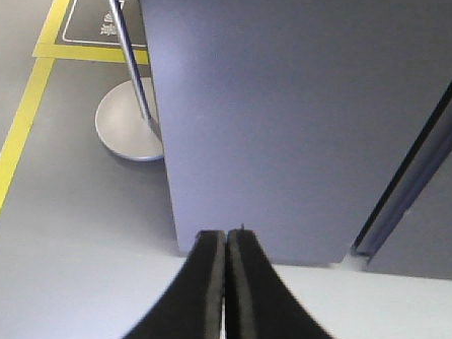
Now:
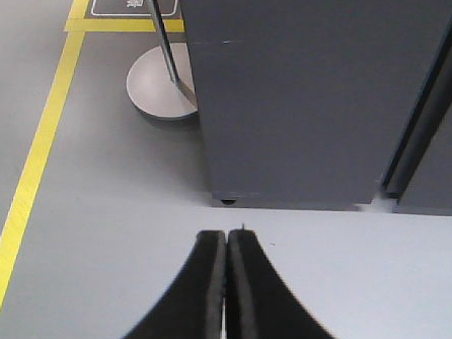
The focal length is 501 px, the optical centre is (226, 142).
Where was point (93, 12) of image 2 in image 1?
[64, 38]
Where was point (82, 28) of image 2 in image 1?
[52, 55]
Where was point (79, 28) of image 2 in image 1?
[48, 54]
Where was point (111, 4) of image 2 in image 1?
[84, 30]
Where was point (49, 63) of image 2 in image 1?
[14, 90]
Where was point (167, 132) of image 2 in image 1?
[135, 173]
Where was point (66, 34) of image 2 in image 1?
[34, 59]
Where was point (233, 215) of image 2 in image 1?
hidden
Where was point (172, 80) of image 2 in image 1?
[143, 117]
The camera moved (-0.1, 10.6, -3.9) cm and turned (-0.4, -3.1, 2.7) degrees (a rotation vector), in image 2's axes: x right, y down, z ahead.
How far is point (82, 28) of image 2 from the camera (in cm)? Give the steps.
In image 1: (52, 55)
Lens distortion: small
Corrected for the turn = (52, 55) rotated by (0.4, 3.1, -2.7) degrees = (78, 60)
Parallax in y = 60 − 28 = 32 px
Pixels from centre = 60 − 142 = -82 px
Depth = (focal length × move down − pixels from centre × move ahead) ÷ parallax = (501 × 10.6 − (-82) × (-3.9)) ÷ 32 = (5310.6 − 319.8) ÷ 32 = 4990.8 ÷ 32 = 156.0 cm
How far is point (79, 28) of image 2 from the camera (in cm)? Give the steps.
In image 1: (48, 54)
Lens distortion: small
Corrected for the turn = (48, 54) rotated by (0.4, 3.1, -2.7) degrees = (74, 60)
Parallax in y = 60 − 28 = 32 px
Pixels from centre = 60 − 142 = -82 px
Depth = (focal length × move down − pixels from centre × move ahead) ÷ parallax = (501 × 10.6 − (-82) × (-3.9)) ÷ 32 = (5310.6 − 319.8) ÷ 32 = 4990.8 ÷ 32 = 156.0 cm
